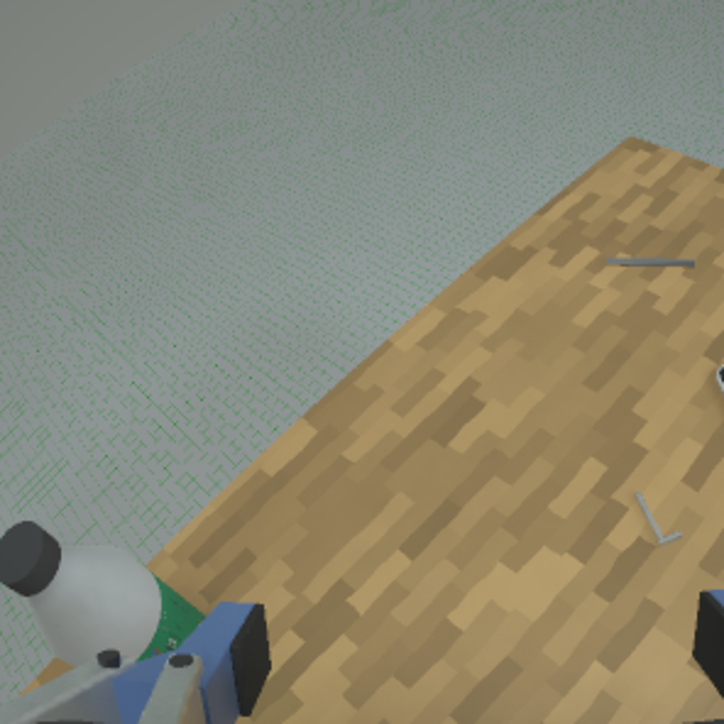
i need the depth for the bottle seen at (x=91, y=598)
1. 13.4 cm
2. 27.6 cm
2.
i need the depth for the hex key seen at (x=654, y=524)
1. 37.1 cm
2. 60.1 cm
1.
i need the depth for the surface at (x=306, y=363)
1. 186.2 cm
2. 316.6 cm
1.
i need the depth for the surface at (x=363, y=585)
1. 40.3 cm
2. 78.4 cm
1.
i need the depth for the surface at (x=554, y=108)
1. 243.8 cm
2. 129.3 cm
1.
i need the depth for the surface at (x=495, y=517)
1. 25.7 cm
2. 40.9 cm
2.
